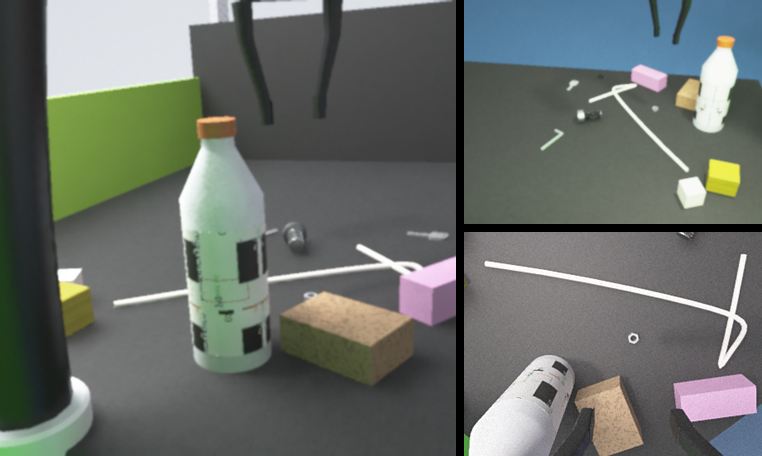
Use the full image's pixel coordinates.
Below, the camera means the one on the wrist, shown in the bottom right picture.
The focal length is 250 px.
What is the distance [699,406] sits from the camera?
0.325 metres

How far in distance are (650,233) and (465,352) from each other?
0.290 metres

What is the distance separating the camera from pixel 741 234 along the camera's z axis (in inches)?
11.85

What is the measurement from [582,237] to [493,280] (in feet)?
0.414

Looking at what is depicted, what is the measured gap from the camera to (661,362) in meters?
0.348

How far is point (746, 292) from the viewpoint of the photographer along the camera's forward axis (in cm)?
32.0

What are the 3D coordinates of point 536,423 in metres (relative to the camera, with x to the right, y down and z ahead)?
(-0.064, 0.067, 0.213)

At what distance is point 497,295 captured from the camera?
32.5 centimetres

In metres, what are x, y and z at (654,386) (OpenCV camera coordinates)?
(0.059, 0.060, 0.359)

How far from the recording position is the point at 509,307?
329mm

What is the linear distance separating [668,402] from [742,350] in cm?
12.5

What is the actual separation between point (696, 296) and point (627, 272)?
0.095m

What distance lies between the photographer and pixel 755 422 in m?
1.120

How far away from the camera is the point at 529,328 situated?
0.337 metres
